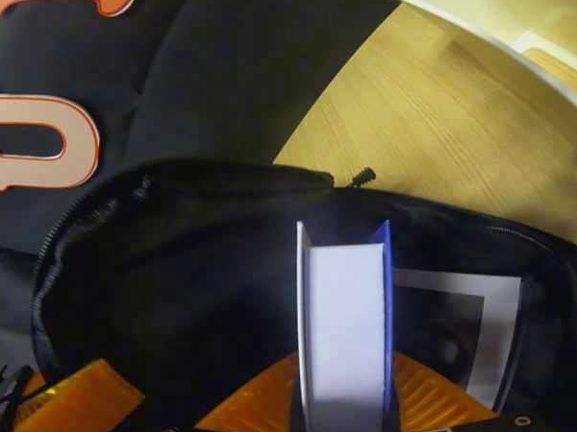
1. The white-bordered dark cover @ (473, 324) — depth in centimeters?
18.1 centimeters
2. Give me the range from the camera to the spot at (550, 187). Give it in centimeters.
17.9 centimeters
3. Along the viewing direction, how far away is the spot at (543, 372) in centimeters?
12.7 centimeters
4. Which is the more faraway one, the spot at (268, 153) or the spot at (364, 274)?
the spot at (268, 153)
